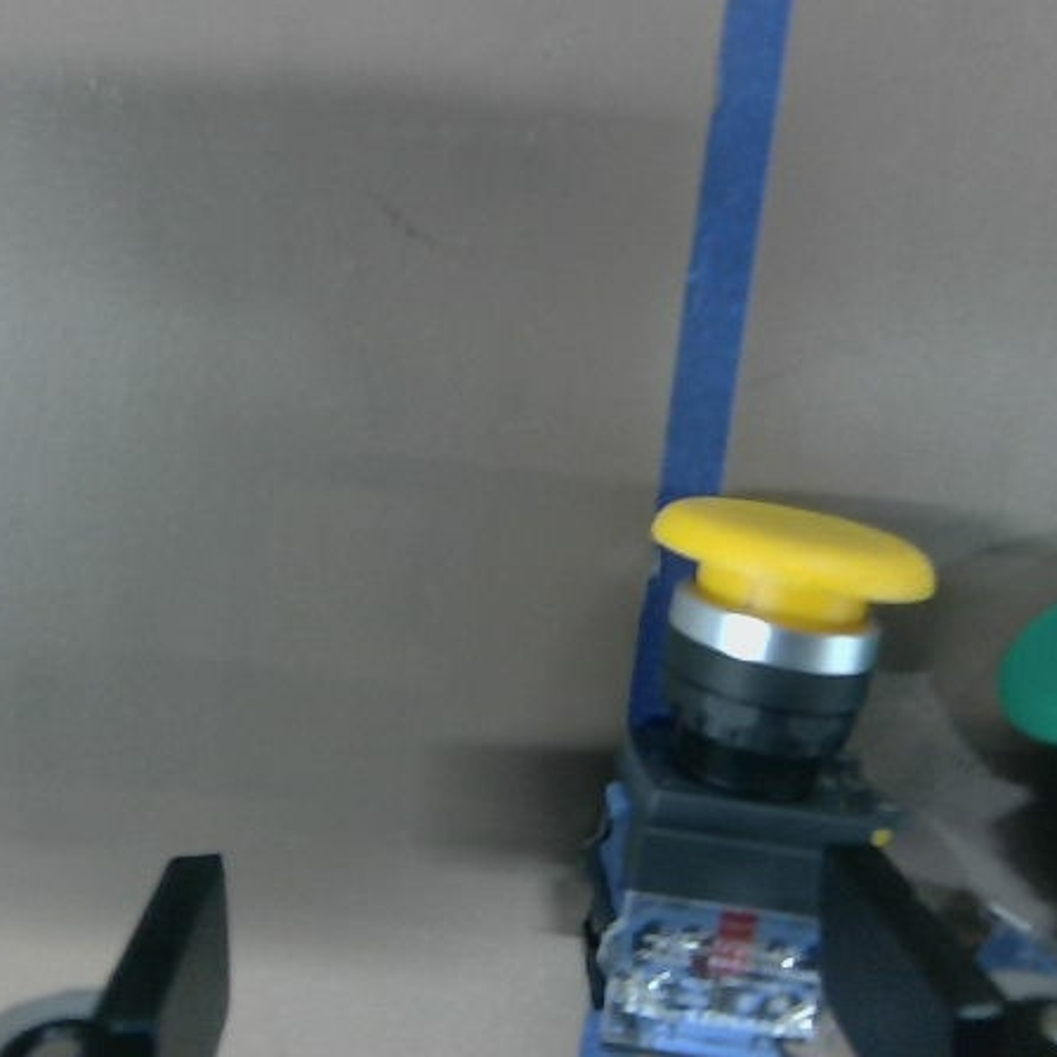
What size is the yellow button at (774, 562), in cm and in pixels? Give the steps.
Real size ≈ 3.8 cm
Edges: (653, 537), (928, 596)
Size in pixels = √((928 - 653)² + (596 - 537)²) = 281 px
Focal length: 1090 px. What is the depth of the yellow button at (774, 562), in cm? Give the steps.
Depth = focal length × real size / size in pixels = 1090 × 3.8 / 281 = 14.7 cm
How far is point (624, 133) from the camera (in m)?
0.175
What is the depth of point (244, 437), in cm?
18.2
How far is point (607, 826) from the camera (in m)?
0.176
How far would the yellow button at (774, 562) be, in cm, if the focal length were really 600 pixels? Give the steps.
Depth = focal length × real size / size in pixels = 600 × 3.8 / 281 = 8.1 cm
